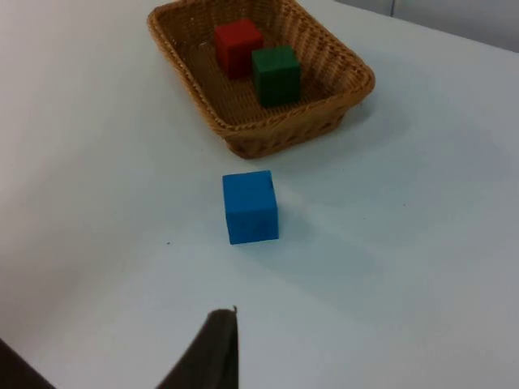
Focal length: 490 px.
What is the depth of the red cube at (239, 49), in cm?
60.8
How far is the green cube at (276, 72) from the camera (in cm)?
57.8
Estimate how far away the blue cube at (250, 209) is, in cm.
46.9
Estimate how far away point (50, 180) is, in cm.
55.6
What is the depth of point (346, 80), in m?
0.579
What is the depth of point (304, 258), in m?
0.469
